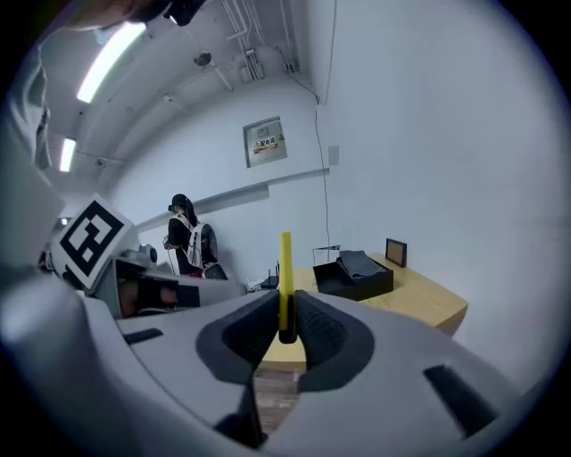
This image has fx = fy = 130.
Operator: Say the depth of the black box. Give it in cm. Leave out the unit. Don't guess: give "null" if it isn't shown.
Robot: 40.5
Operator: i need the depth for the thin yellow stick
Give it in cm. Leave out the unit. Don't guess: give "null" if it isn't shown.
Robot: 11.7
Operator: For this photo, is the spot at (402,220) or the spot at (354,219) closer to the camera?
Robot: spot at (402,220)
